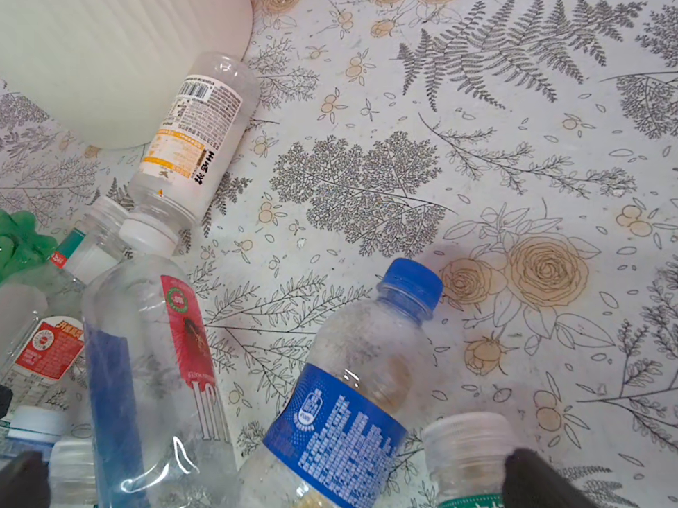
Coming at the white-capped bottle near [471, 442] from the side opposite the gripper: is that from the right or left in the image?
right

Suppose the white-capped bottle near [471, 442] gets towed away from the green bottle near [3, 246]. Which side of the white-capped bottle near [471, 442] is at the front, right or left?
right

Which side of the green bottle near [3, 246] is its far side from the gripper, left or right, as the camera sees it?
left

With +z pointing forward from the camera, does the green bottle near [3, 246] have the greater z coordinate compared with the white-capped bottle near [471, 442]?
yes

